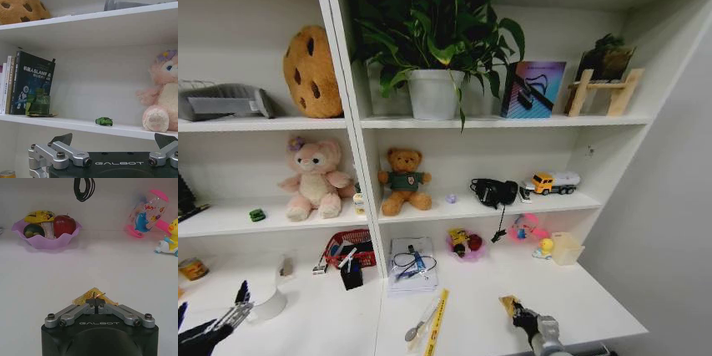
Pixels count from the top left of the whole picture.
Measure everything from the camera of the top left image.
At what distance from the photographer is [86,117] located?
0.765 m

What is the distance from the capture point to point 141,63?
69.2cm

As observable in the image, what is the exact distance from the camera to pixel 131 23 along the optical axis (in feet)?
1.789

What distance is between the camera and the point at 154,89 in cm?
55.2

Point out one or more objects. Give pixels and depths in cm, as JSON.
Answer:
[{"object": "green car", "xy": [104, 121], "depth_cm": 52.3}]

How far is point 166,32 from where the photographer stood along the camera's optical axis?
57.1cm

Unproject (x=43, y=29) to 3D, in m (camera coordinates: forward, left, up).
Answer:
(0.664, 0.165, 0.215)

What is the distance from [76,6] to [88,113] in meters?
0.520

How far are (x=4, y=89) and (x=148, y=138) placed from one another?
1.944 ft

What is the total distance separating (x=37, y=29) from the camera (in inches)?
26.38

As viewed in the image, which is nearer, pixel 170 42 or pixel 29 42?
pixel 170 42

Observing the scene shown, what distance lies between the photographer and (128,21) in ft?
1.746

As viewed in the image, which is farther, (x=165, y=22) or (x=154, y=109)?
(x=165, y=22)

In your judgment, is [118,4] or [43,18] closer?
[118,4]

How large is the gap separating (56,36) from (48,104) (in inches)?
10.90

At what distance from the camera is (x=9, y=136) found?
0.878 meters

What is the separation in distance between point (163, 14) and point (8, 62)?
599 mm

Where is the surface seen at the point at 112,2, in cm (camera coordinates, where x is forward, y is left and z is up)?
(56.4, -7.6, 27.3)
